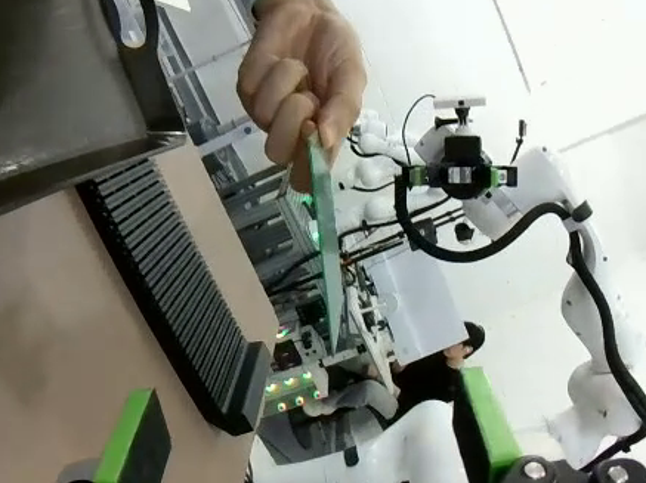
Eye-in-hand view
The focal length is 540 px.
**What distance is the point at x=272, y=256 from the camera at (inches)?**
About 104.0 inches.

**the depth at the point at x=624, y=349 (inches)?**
About 30.3 inches.

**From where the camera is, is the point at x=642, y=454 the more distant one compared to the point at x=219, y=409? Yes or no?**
Yes.

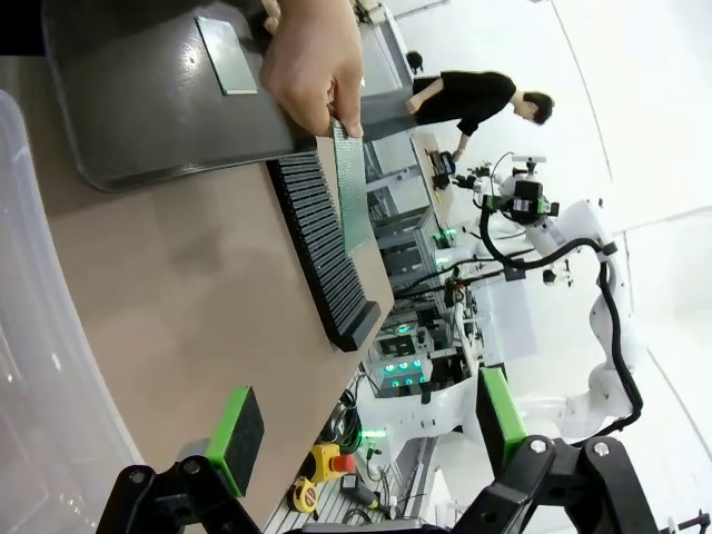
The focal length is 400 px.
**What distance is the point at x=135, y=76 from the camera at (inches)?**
About 14.7 inches.

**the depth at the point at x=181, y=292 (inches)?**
About 16.8 inches.

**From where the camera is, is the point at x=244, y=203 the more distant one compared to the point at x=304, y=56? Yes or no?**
Yes.

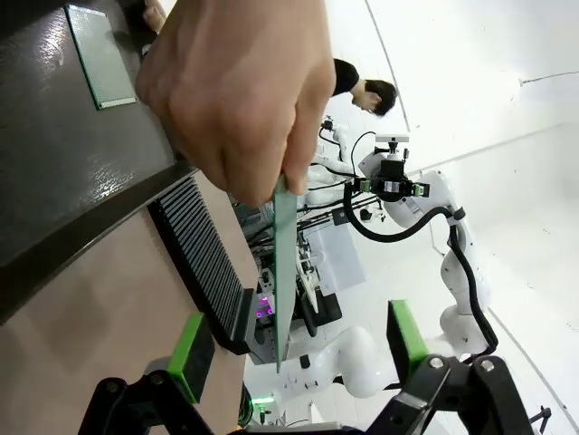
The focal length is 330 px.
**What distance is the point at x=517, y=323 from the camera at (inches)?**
About 116.6 inches.

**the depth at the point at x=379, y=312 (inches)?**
About 164.1 inches.

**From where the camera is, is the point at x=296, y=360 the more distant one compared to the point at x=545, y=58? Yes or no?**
No.

